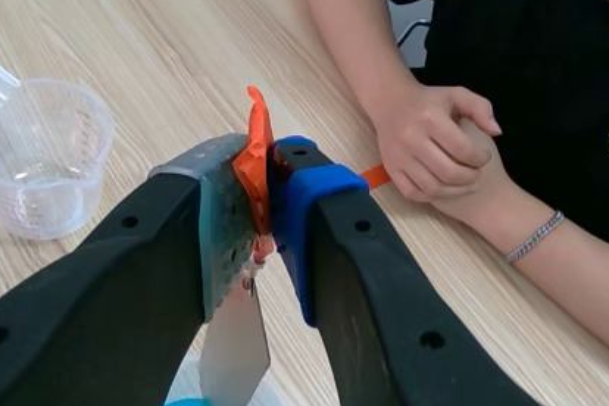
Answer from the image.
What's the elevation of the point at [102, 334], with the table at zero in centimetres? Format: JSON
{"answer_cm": 32}
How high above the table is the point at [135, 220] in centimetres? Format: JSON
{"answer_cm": 32}
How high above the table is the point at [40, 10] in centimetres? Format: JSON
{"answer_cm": 0}
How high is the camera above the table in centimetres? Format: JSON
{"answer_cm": 40}
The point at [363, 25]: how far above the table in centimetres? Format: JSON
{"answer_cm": 5}
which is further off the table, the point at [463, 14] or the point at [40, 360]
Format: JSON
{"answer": "point at [40, 360]"}
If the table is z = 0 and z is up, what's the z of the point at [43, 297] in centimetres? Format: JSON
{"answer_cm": 33}
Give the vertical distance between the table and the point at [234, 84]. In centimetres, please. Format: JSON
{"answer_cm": 0}
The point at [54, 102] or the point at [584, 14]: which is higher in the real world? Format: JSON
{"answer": "point at [584, 14]"}
